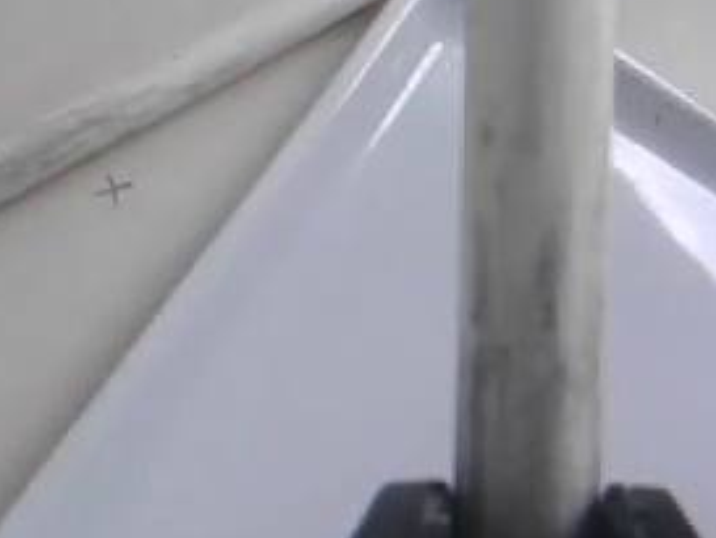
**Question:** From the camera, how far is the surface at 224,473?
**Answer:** 12.3 inches

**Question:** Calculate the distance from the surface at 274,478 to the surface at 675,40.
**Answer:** 7.7 inches

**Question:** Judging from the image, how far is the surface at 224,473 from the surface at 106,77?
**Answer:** 4.3 inches

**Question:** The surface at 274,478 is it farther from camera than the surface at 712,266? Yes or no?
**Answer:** no

